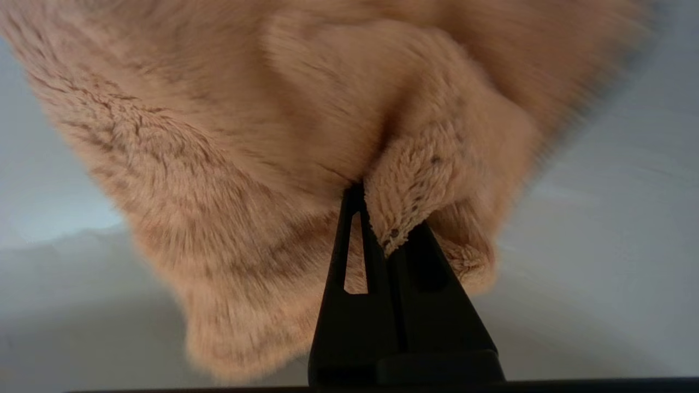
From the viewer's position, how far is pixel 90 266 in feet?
0.527

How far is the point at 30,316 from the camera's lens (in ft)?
0.541

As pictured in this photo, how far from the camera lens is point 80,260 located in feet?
0.524

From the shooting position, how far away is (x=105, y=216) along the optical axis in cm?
15.2

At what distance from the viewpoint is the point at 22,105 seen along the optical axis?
0.127 meters

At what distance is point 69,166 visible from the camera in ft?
0.461

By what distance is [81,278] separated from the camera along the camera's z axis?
0.533ft

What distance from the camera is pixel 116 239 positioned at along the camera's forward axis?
15.6cm
